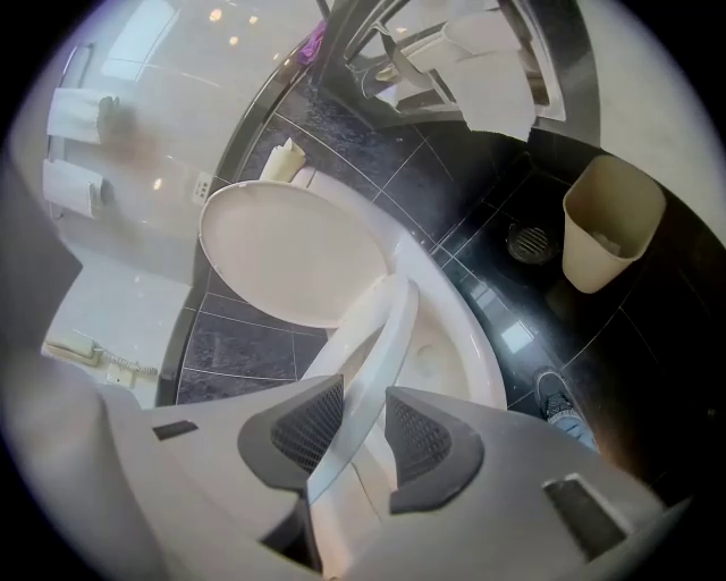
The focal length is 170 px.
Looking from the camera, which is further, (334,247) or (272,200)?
(334,247)

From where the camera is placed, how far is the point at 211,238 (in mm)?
309

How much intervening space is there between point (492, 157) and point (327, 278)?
0.843m

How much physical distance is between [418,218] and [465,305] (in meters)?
0.492

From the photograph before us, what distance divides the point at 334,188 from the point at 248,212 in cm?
20.1

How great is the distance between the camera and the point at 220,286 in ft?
1.943

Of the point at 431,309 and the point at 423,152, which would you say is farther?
the point at 423,152

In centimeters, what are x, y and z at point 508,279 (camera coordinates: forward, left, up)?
(52.8, -54.0, 6.1)

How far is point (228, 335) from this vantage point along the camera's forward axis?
0.543m

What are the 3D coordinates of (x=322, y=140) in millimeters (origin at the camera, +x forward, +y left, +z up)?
(378, 116, 439)

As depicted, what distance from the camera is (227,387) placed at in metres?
0.427

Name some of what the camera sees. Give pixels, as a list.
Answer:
- beige waste bin (610,222)

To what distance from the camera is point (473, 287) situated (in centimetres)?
63.0

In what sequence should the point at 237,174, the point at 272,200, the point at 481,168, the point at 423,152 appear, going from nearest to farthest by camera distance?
the point at 272,200
the point at 237,174
the point at 423,152
the point at 481,168

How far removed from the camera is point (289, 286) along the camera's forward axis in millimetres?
424

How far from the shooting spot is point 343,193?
0.383 meters

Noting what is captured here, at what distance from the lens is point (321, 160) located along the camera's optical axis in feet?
1.376

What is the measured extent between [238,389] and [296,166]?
678 millimetres
